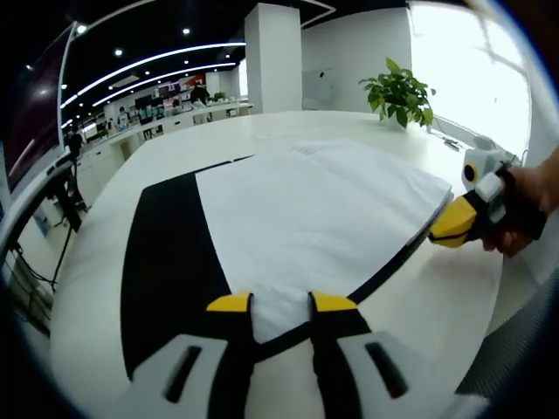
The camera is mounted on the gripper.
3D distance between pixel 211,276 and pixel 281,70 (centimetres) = 309
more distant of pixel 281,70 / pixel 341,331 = pixel 281,70
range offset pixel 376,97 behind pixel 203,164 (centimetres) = 35
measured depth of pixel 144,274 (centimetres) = 13
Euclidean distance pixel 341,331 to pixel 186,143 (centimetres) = 63
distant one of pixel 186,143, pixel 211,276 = pixel 186,143
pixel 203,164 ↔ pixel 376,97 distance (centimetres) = 86
